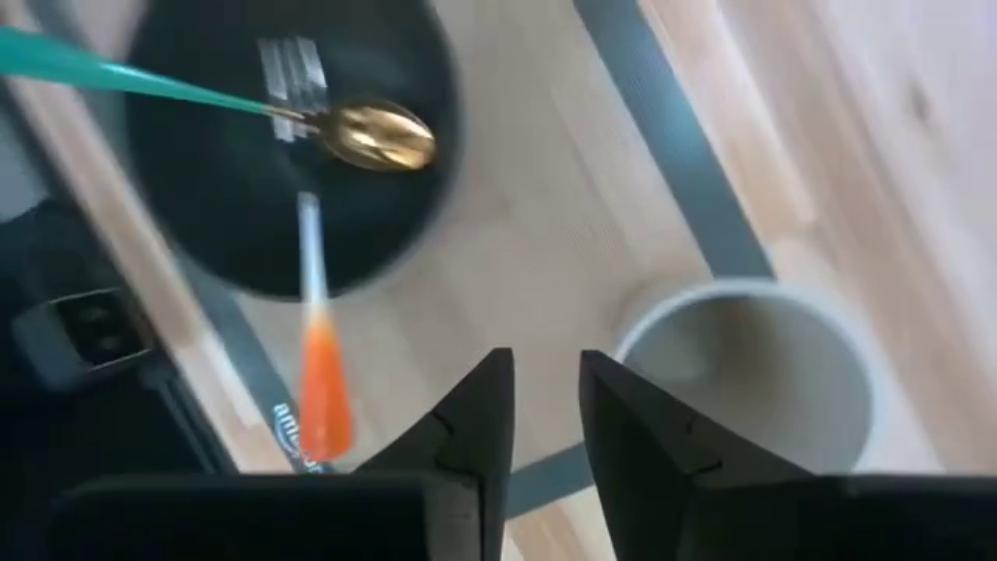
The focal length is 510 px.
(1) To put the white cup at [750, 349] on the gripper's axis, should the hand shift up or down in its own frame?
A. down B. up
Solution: A
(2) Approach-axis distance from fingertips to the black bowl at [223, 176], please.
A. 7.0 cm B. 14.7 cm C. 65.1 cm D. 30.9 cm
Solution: B
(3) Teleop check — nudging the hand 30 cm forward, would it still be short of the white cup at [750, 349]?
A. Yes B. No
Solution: B
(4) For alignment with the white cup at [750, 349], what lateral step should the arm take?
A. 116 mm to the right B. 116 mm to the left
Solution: A
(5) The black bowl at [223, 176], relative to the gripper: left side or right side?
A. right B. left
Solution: B
